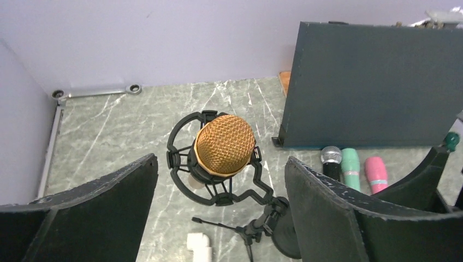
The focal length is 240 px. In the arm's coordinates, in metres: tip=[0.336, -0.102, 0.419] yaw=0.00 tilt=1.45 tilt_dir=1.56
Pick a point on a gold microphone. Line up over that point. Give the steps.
Gold microphone: pixel (224, 144)
Going straight down, the gripper lands at: (216, 200)
Error right in the image: about 0.003 m
Error up in the image: about 0.021 m
Image right, in the arm's axes = (cos(yaw), sin(yaw)) = (cos(0.00), sin(0.00)) = (1.000, 0.000)
Image up, in the arm's axes = (-sin(yaw), cos(yaw)) = (0.000, 1.000)
Move = error right * image right + error up * image up = 0.003 * (1.000, 0.000) + 0.021 * (0.000, 1.000) = (0.003, 0.021) m
Goal = tip + move = (0.336, -0.102) + (0.003, 0.021) = (0.339, -0.081) m
Length of the move = sqrt(0.003^2 + 0.021^2) = 0.021 m
Lined up before moving (within 0.02 m)? 0.021 >= 0.02, so no
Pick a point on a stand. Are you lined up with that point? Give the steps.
Stand: pixel (277, 212)
Going straight down, the gripper lands at: (216, 200)
Error right in the image: about 0.061 m
Error up in the image: about -0.006 m
Image right, in the arm's axes = (cos(yaw), sin(yaw)) = (cos(0.00), sin(0.00)) = (1.000, 0.000)
Image up, in the arm's axes = (-sin(yaw), cos(yaw)) = (0.000, 1.000)
Move = error right * image right + error up * image up = 0.061 * (1.000, 0.000) + (-0.006) * (0.000, 1.000) = (0.061, -0.006) m
Goal = tip + move = (0.336, -0.102) + (0.061, -0.006) = (0.397, -0.108) m
Length of the move = sqrt(0.061^2 + (-0.006)^2) = 0.061 m
Lined up (within 0.02 m)? 0.061 >= 0.02, so no
